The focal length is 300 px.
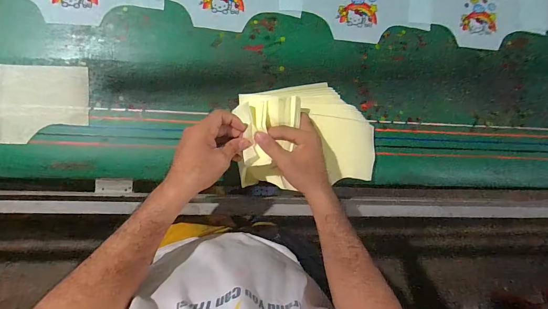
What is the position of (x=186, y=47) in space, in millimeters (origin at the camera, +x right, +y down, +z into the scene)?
(-161, -198, 547)

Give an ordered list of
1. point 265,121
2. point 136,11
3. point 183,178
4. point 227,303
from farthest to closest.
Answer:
point 136,11 > point 265,121 > point 183,178 > point 227,303

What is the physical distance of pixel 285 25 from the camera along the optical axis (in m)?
0.561

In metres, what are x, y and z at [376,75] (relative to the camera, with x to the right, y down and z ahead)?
(0.196, -0.151, 0.572)

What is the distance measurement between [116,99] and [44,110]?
12.2 centimetres

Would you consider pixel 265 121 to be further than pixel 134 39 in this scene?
No

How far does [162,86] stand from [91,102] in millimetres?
125

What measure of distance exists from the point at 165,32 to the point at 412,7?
18.50 inches

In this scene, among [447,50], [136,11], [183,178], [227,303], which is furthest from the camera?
[447,50]

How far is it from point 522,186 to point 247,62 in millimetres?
562

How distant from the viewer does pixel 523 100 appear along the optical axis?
1.879ft

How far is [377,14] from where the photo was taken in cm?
57.5

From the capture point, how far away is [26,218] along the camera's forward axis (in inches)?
52.07

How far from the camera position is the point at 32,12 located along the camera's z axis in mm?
513

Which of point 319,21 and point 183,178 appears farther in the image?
point 319,21

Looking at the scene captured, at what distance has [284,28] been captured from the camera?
1.840 ft

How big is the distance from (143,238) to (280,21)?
1.439ft

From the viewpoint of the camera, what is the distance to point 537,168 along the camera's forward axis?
1.722 feet

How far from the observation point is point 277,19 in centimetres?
55.9

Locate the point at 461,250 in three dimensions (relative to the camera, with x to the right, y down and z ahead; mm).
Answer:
(678, 347, 1078)

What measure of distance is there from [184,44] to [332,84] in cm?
28.5

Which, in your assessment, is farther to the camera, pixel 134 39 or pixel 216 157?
pixel 134 39

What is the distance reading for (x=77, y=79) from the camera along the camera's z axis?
519mm
